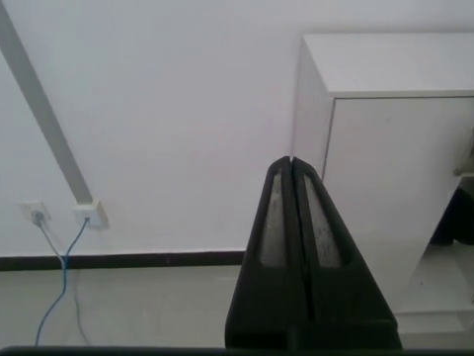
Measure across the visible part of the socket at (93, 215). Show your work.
True span ≈ 8.6 cm
Opposite edges: (77, 221), (105, 212)
Apparent span = √((105 − 77)² + (221 − 212)²) = 29 px
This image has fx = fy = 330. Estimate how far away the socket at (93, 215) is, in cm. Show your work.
Distance from the camera = focal length × true span / apparent span = 330 × 8.6 / 29 = 97.9 cm
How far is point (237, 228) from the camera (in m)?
1.033
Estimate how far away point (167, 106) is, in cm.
74.4
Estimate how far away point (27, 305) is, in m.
1.031
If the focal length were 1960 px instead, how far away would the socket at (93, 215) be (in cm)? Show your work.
Distance from the camera = focal length × true span / apparent span = 1960 × 8.6 / 29 = 581.2 cm
